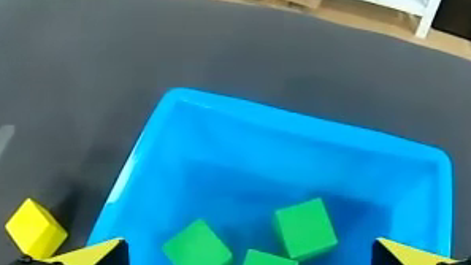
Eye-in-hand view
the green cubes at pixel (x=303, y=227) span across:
1.2in
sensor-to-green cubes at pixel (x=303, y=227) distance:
7.1in
